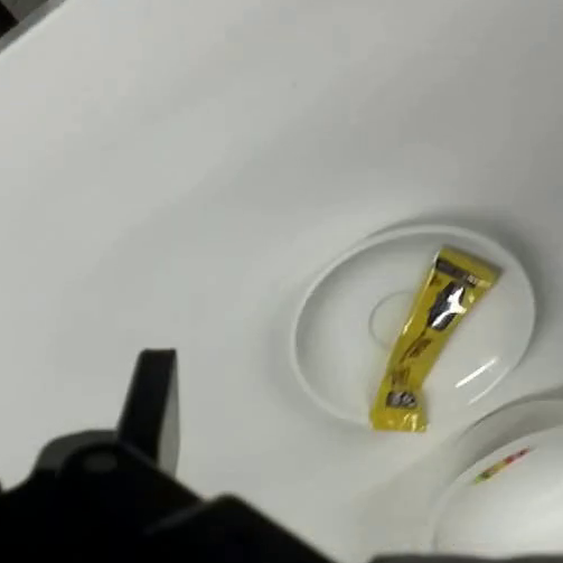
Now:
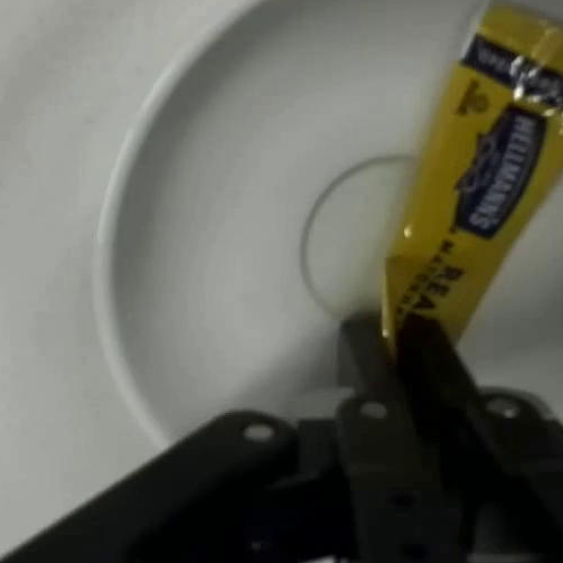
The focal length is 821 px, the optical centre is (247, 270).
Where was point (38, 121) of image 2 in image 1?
[295, 269]
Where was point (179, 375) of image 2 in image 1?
[321, 365]
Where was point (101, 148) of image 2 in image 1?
[315, 281]
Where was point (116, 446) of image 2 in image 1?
[288, 385]
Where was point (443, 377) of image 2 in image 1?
on the gripper
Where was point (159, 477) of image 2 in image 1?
on the gripper
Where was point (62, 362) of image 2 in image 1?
[277, 351]
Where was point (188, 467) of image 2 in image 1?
on the gripper
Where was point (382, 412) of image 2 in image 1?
on the gripper
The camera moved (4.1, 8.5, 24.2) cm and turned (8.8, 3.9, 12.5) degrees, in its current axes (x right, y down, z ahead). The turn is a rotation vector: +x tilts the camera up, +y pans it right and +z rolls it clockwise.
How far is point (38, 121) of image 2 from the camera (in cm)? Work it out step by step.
Same point in image 1: (295, 269)
Lens distortion: small
Without the rotation = (295, 269) rotated by (-8.8, -3.9, -12.5) degrees = (252, 391)
Disparity in y = 391 - 121 = 270 px
Pixels from centre = 391 - 270 = 121 px
Depth = (focal length * move down - pixels from centre * move ahead) / disparity = (821 * 8.5 - 121 * 24.2) / 270 = (6978.5 - 2928.2) / 270 = 4050.3 / 270 = 15.0 cm
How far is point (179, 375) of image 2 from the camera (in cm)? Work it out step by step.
Same point in image 1: (321, 365)
Lens distortion: small
Without the rotation = (321, 365) rotated by (-8.8, -3.9, -12.5) degrees = (300, 482)
Disparity in x = 300 - 179 = 121 px
Pixels from centre = 300 - 247 = 53 px
Depth = (focal length * move right - pixels from centre * move ahead) / disparity = (821 * 4.1 - 53 * 24.2) / 121 = (3366.1 - 1282.6) / 121 = 2083.5 / 121 = 17.2 cm
